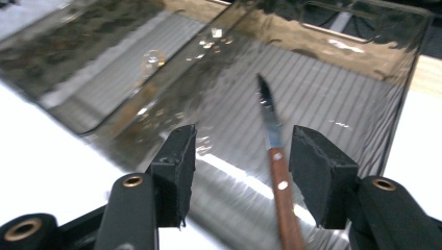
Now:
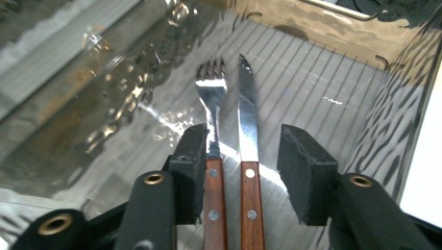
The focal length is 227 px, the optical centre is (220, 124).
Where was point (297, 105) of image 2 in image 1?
[312, 108]
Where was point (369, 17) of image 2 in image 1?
[366, 41]
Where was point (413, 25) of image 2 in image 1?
[399, 46]
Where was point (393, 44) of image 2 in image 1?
[386, 61]
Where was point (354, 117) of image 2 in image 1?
[359, 116]
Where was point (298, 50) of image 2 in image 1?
[311, 68]
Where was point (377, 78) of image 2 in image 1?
[377, 88]
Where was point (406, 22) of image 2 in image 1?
[394, 44]
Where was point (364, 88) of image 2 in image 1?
[366, 95]
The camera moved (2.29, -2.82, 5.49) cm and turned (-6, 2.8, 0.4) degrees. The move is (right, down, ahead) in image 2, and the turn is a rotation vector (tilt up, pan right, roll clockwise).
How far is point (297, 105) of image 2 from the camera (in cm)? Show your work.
Match in image 1: (312, 108)
Lens distortion: small
Corrected for the turn = (312, 108) rotated by (6, -2.8, -0.4) degrees = (300, 84)
Disparity in y = 84 − 105 = -21 px
Pixels from centre = 84 − 124 = -40 px
Depth = (focal length × move down − pixels from centre × move ahead) ÷ disparity = (227 × (-2.82) − (-40) × 5.49) ÷ (-21) = (-640.14 − (-219.6)) ÷ (-21) = -420.54 ÷ (-21) = 20.0 cm
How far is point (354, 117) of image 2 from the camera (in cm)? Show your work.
Match in image 1: (359, 116)
Lens distortion: small
Corrected for the turn = (359, 116) rotated by (6, -2.8, -0.4) degrees = (345, 92)
Disparity in y = 92 − 117 = -25 px
Pixels from centre = 92 − 124 = -32 px
Depth = (focal length × move down − pixels from centre × move ahead) ÷ disparity = (227 × (-2.82) − (-32) × 5.49) ÷ (-25) = (-640.14 − (-175.68)) ÷ (-25) = -464.46 ÷ (-25) = 18.6 cm
